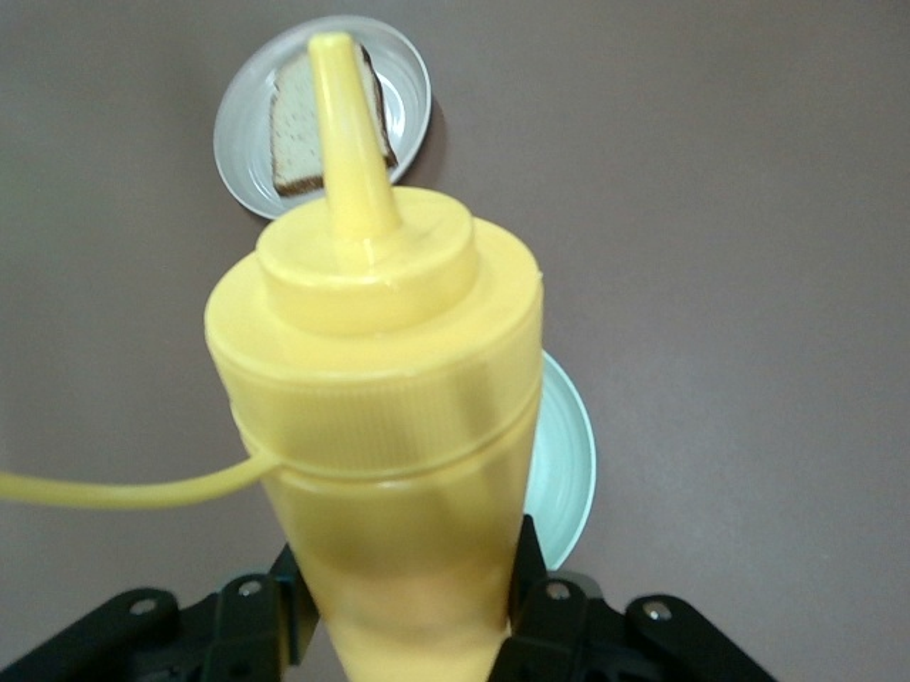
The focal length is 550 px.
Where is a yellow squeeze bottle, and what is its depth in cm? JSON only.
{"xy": [374, 333], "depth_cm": 8.0}
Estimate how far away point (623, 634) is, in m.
0.107
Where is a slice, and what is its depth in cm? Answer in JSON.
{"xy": [295, 145], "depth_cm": 47.6}
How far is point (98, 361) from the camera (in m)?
0.485
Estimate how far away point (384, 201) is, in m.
0.084
